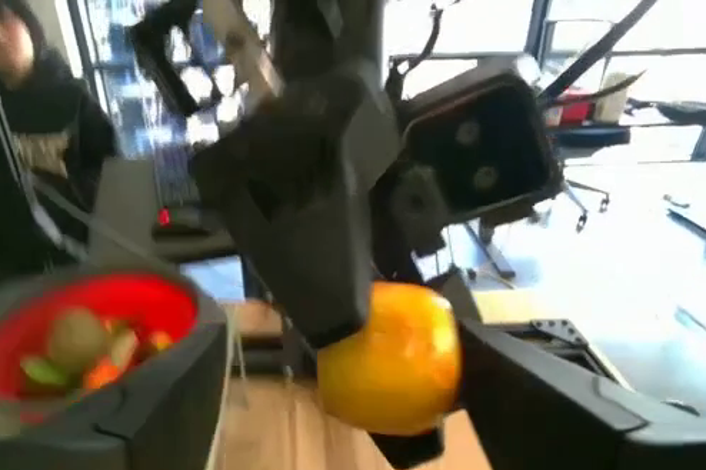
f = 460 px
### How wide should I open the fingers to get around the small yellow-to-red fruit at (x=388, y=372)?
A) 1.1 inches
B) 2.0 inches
A

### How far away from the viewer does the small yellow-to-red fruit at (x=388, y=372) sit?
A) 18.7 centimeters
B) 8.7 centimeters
B

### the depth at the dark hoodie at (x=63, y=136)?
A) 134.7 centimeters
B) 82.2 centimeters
A

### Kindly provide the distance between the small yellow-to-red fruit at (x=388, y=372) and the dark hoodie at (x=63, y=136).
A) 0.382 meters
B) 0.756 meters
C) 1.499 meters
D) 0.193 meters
C

